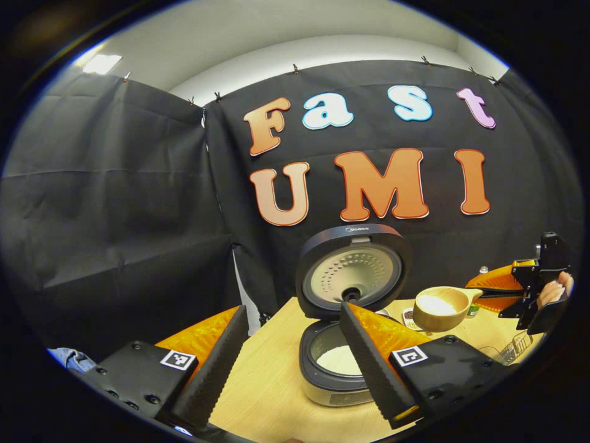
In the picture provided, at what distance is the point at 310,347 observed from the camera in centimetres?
30.3

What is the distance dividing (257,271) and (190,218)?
0.538 m

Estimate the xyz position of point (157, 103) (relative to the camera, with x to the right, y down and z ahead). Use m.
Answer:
(-0.701, -0.698, 0.644)

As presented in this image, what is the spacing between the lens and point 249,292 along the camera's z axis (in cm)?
116.7

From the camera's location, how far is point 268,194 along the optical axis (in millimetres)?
946

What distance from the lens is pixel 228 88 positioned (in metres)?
1.007

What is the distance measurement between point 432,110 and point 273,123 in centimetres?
78.1

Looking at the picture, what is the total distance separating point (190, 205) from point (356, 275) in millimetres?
837

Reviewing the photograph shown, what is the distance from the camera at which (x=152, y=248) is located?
0.611m

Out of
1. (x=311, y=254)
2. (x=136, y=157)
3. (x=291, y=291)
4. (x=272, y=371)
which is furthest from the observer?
(x=291, y=291)

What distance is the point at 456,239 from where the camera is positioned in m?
0.576

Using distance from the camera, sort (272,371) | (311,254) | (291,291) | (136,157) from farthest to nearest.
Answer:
(291,291) → (136,157) → (272,371) → (311,254)

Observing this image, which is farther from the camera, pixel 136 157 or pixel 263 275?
pixel 263 275

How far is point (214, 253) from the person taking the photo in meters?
0.971

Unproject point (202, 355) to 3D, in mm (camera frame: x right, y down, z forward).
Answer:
(-45, 75, 67)

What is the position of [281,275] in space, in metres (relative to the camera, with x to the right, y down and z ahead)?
(-0.075, 0.338, 1.047)

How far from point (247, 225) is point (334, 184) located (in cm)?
55.4

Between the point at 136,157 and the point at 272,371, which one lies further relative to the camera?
the point at 136,157

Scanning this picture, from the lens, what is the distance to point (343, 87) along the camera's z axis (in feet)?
2.373

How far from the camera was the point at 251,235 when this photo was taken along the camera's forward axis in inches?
42.95

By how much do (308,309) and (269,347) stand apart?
276 millimetres

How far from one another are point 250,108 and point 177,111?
431mm

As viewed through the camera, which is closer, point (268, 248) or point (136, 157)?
point (136, 157)
